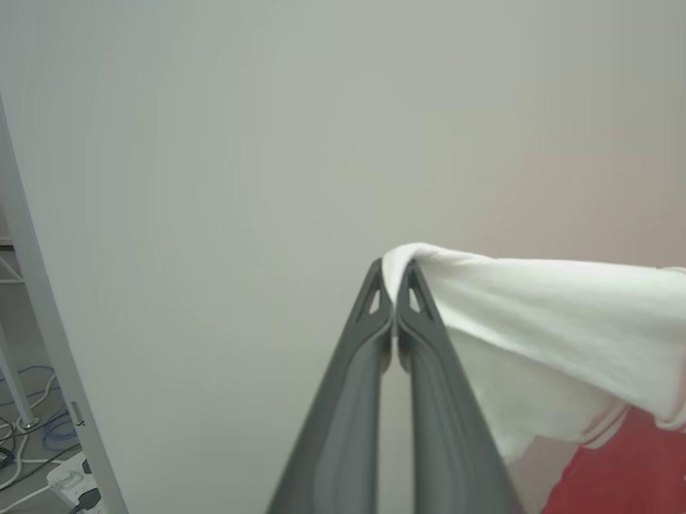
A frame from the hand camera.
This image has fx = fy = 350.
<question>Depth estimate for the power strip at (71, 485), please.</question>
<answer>77.5 centimeters.</answer>
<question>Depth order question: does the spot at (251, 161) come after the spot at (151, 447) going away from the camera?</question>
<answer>No.</answer>
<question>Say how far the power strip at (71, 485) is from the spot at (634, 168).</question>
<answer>111.2 centimeters.</answer>
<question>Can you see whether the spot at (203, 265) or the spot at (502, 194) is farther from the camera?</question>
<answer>The spot at (203, 265).</answer>
